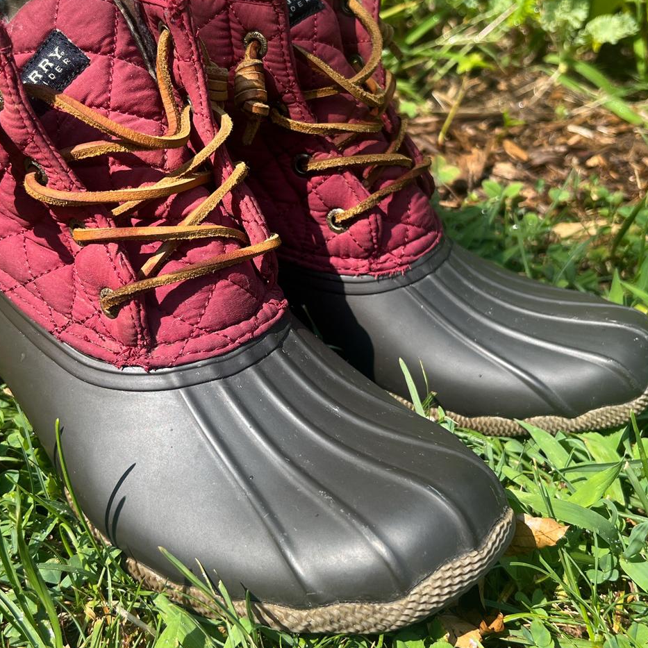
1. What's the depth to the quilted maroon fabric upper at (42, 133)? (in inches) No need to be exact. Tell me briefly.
In camera coordinates, the quilted maroon fabric upper at (42, 133) has a depth of 15 in.
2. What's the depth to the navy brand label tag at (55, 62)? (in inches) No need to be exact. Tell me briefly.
In camera coordinates, the navy brand label tag at (55, 62) has a depth of 15 in.
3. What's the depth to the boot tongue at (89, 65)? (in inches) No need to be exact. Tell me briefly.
In camera coordinates, the boot tongue at (89, 65) has a depth of 15 in.
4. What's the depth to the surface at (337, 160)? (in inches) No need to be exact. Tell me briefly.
In camera coordinates, the surface at (337, 160) has a depth of 18 in.
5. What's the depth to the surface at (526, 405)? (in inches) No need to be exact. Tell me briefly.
In camera coordinates, the surface at (526, 405) has a depth of 18 in.
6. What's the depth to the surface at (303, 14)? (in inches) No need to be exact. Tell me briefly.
In camera coordinates, the surface at (303, 14) has a depth of 17 in.
